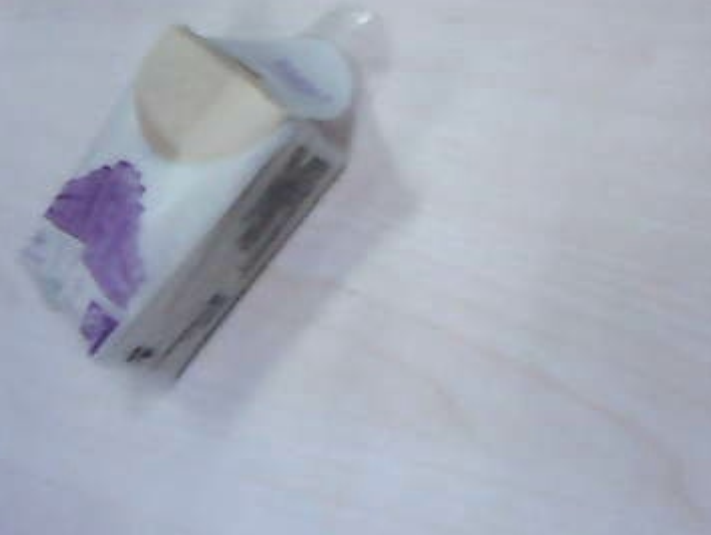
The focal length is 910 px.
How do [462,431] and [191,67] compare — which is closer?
[462,431]

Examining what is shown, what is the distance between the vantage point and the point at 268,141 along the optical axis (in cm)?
20.7

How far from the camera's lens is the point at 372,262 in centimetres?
21.3

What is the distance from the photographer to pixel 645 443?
172mm

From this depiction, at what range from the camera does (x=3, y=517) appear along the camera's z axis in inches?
9.95

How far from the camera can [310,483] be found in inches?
8.13

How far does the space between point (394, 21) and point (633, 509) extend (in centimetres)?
12.9

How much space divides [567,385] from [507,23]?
8.6 centimetres

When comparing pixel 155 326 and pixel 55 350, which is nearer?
pixel 155 326

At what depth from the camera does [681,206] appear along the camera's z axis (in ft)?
0.59

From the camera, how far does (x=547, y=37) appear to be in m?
0.20

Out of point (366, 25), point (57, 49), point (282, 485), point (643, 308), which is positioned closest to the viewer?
point (643, 308)

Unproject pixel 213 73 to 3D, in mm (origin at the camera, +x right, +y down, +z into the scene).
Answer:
(-34, -46, 217)

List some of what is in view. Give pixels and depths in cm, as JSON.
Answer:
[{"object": "cream-white folded tissue", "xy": [201, 95], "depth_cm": 21.7}]

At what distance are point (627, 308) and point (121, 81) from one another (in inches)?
6.72

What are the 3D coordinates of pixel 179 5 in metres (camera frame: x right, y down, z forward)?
(-0.053, -0.079, 0.273)

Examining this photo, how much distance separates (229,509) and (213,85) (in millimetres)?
99

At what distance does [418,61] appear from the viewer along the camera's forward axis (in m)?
0.22
